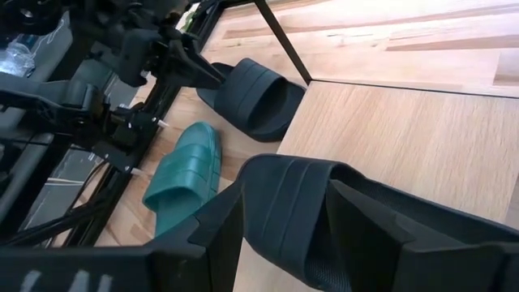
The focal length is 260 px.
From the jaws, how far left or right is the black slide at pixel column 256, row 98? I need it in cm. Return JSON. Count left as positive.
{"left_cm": 2.1}

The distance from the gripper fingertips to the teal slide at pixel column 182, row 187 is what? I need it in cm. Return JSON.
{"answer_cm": 26.2}

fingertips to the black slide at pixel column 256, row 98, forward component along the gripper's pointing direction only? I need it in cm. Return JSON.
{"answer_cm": 25.5}

